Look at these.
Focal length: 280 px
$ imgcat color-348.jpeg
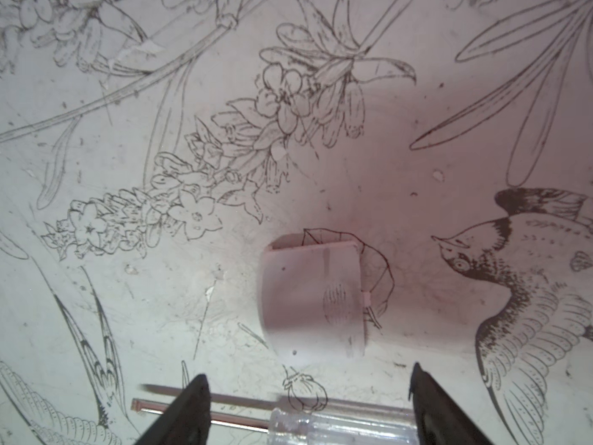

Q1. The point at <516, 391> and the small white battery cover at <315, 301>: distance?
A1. 0.093 m

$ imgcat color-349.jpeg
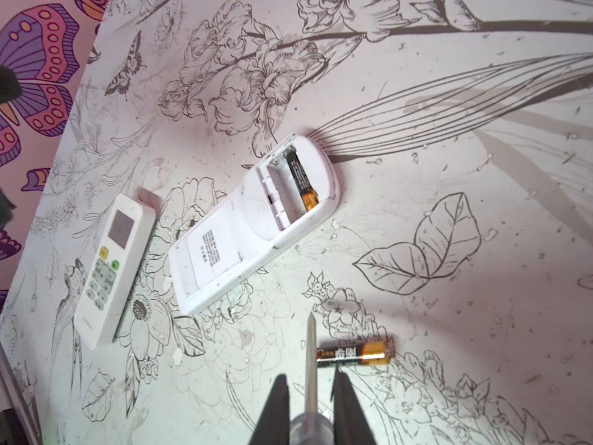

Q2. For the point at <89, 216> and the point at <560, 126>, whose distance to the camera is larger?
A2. the point at <89, 216>

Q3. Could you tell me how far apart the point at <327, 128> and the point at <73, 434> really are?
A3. 0.361 m

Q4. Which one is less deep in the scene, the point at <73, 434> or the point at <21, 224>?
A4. the point at <73, 434>

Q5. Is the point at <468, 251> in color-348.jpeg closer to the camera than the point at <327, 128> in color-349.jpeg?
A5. yes

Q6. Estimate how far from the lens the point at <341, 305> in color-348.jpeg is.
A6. 0.120 m

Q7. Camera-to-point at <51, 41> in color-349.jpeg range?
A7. 0.469 m

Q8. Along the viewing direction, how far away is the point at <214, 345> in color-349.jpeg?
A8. 0.210 m

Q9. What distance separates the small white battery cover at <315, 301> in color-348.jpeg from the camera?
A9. 0.122 m

